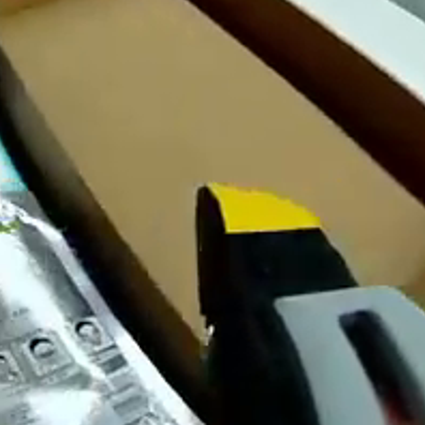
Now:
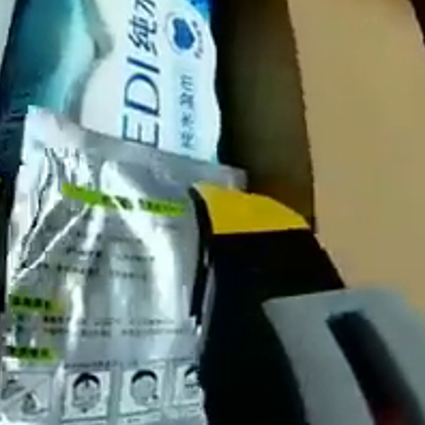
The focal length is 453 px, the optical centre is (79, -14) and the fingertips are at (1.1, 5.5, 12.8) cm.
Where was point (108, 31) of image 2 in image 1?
out of view
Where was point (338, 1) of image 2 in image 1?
[66, 22]
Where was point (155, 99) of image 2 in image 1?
out of view
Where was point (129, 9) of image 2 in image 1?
out of view
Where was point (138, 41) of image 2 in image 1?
out of view
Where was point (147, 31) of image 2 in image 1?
out of view
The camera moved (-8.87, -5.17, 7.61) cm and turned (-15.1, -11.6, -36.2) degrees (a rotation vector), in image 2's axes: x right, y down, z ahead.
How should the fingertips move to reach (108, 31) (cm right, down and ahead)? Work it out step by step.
Same point in image 1: out of view, so can't triangulate
Depth by eye: about 17.9 cm
Right of the camera = (x - centre x) * depth / focal length = (108 - 79) * 17.9 / 453 = 1.1 cm
Down from the camera = (y - centre y) * depth / focal length = (31 - (-14)) * 17.9 / 453 = 1.8 cm
Offset = (right, down, depth) - fingertips = (1.1, 1.8, 17.9) - (1.1, 5.5, 12.8) = (0.0, -3.7, 5.1) cm
Between the fingers? no
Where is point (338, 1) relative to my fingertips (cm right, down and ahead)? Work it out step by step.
Same point in image 1: (66, 22)
Lens distortion: too large to triangulate
Depth by eye: about 22.8 cm
Right of the camera: about 14.7 cm
Down from the camera: about 0.8 cm
Offset = (right, down, depth) - fingertips = (14.7, 0.8, 22.8) - (1.1, 5.5, 12.8) = (13.6, -4.7, 10.0) cm
Between the fingers? no
